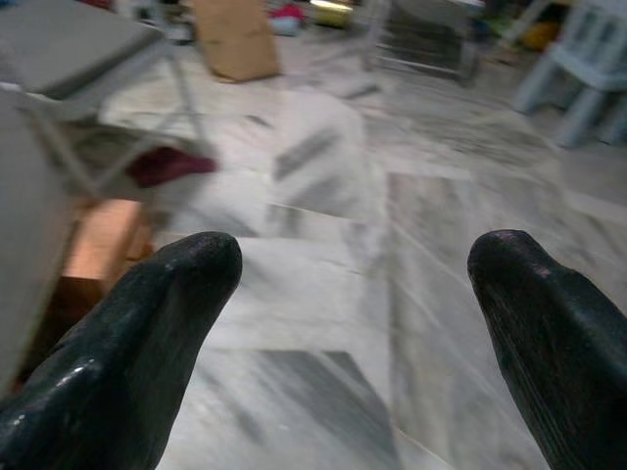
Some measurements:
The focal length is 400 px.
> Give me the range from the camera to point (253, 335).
~857mm
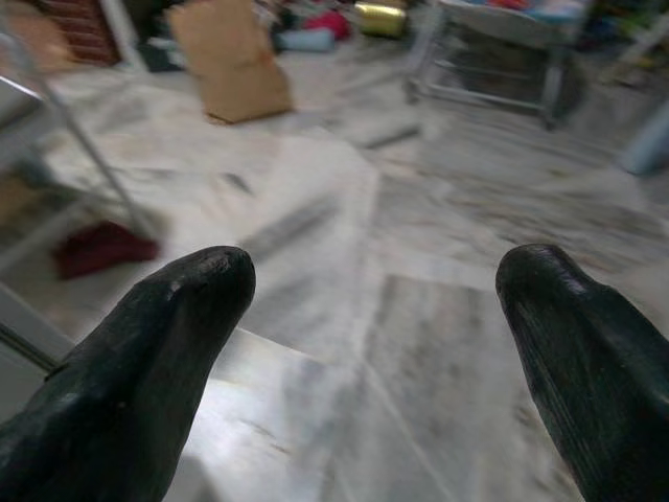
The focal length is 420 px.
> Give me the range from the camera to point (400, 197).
~1073mm
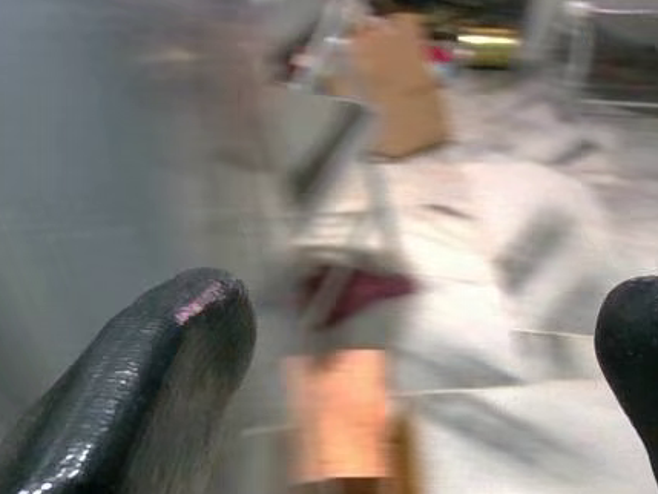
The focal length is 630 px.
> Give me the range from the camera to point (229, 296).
~93mm
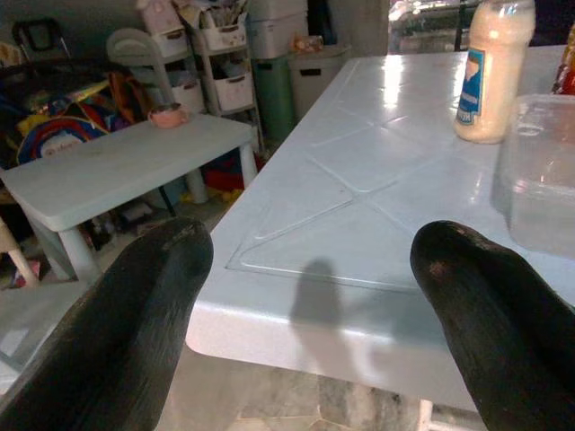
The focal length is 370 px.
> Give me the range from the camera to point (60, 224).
~841mm
